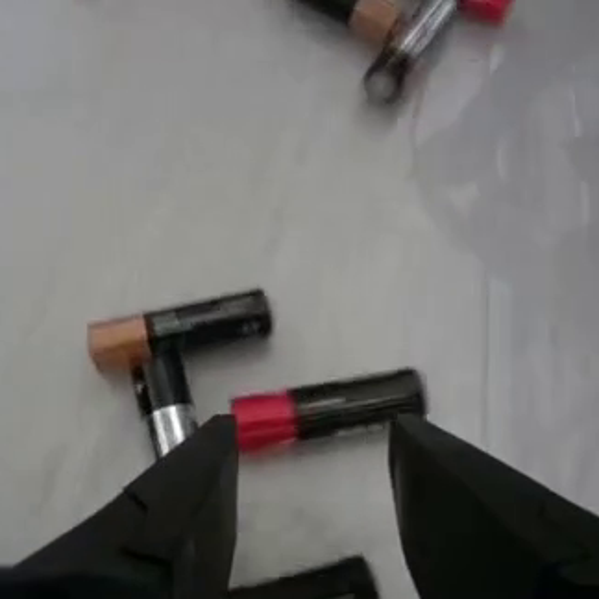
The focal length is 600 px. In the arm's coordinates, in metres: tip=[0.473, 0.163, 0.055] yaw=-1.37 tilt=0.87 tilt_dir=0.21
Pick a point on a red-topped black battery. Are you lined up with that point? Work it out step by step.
Red-topped black battery: at (320, 409)
Where the gripper would land, going straight down: (297, 504)
Error right in the picture ≈ 0.006 m
Error up in the picture ≈ 0.020 m
Picture right, in the arm's axes = (cos(yaw), sin(yaw)) = (cos(-1.37), sin(-1.37)) = (0.199, -0.980)
Picture up, in the arm's axes = (-sin(yaw), cos(yaw)) = (0.980, 0.199)
Move = error right × picture right + error up × picture up = 0.006 × (0.199, -0.980) + 0.020 × (0.980, 0.199) = (0.021, -0.002) m
New position = tip + move = (0.473, 0.163) + (0.021, -0.002) = (0.494, 0.161) m
Length of the move = √(0.021² + (-0.002)²) = 0.021 m
Lined up (within 0.02 m)? 0.021 ≥ 0.02, so no
